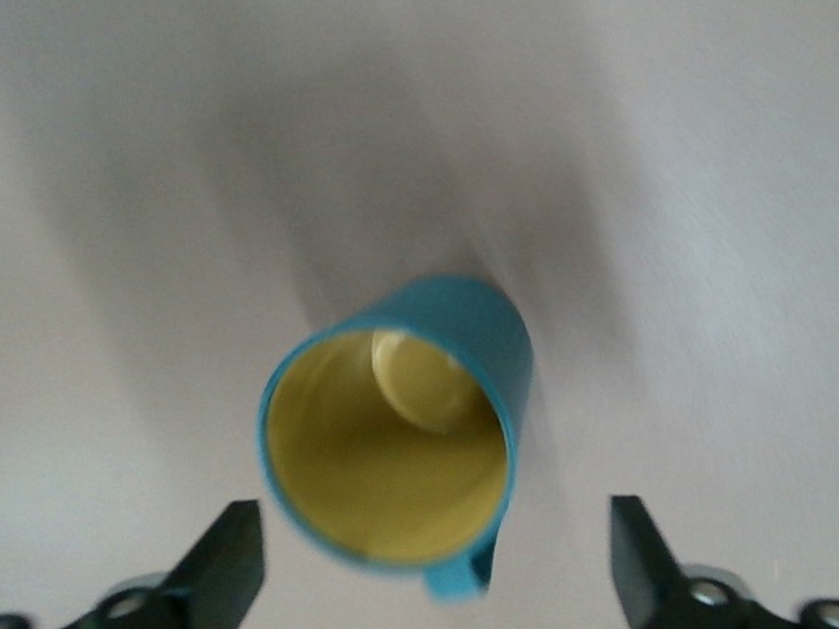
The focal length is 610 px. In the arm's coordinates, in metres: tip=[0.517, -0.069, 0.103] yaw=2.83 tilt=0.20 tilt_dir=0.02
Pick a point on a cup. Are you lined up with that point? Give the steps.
Cup: at (395, 410)
Where the gripper would land: (491, 387)
Gap right in the image ≈ -0.040 m
Gap up in the image ≈ -0.010 m
Image right, in the arm's axes = (cos(yaw), sin(yaw)) = (cos(2.83), sin(2.83)) = (-0.952, 0.307)
Image up, in the arm's axes = (-sin(yaw), cos(yaw)) = (-0.307, -0.952)
Move = gap right × image right + gap up × image up = -0.040 × (-0.952, 0.307) + (-0.010) × (-0.307, -0.952) = (0.041, -0.003) m
Goal = tip + move = (0.517, -0.069) + (0.041, -0.003) = (0.558, -0.072) m
Length of the move = √(0.041² + (-0.003)²) = 0.041 m
Lined up (within 0.02 m)? 0.041 ≥ 0.02, so no
